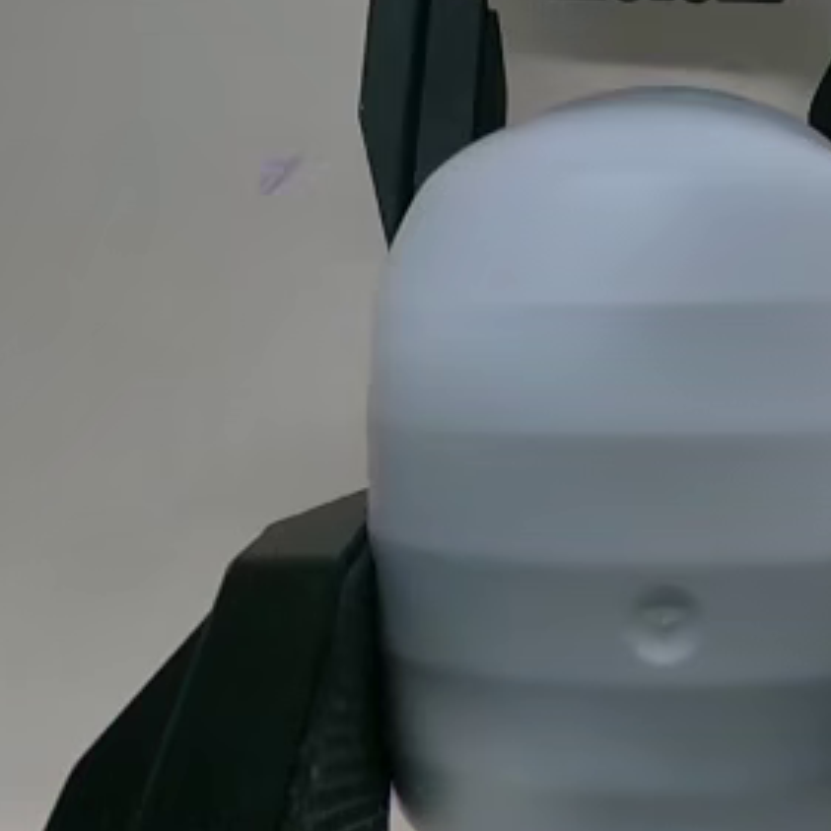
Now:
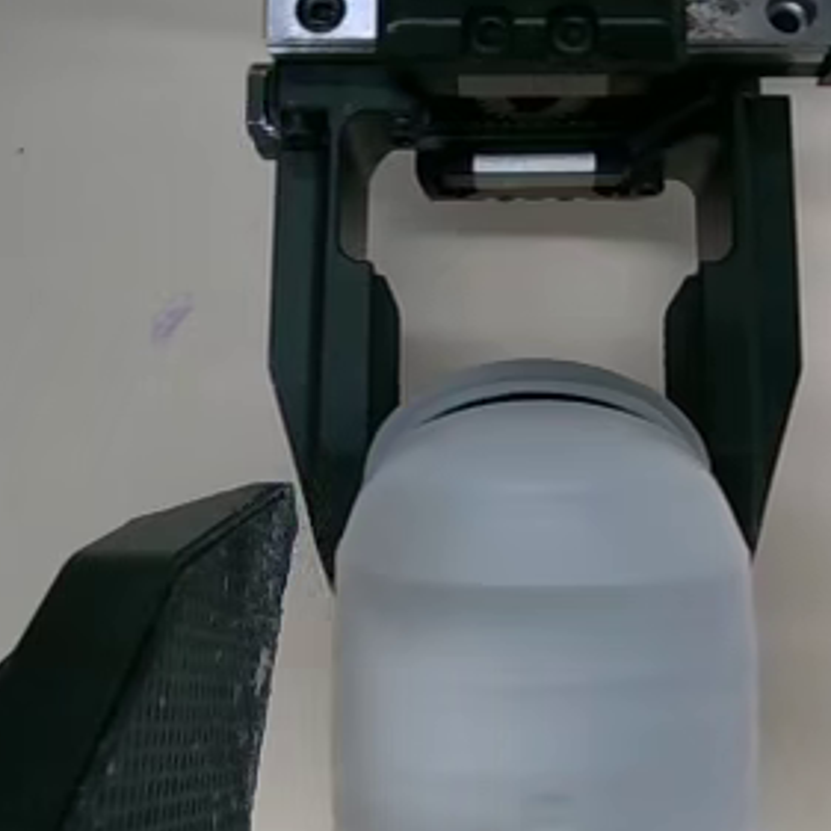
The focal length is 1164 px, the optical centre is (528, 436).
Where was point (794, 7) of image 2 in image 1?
out of view
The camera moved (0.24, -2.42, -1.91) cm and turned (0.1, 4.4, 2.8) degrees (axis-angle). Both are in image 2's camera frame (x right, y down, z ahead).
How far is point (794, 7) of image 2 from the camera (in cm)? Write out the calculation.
Match in image 1: out of view, so can't triangulate
Depth: about 15.0 cm
